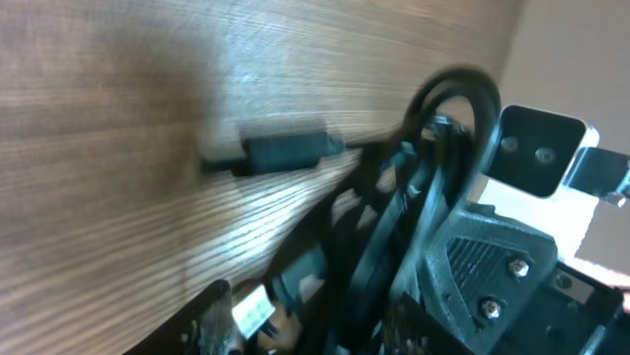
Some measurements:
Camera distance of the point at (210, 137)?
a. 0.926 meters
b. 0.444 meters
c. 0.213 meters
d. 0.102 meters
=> c
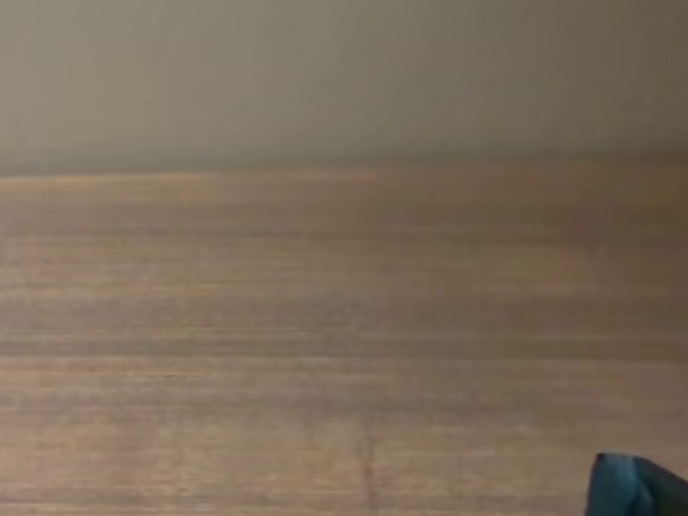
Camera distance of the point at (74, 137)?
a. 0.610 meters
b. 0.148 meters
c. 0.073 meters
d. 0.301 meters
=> a
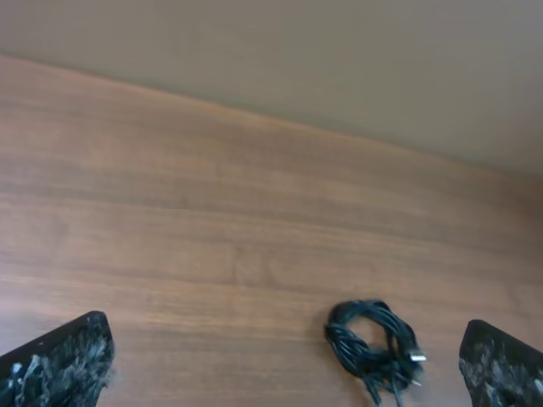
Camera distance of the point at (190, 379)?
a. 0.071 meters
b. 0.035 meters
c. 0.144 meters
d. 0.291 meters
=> d
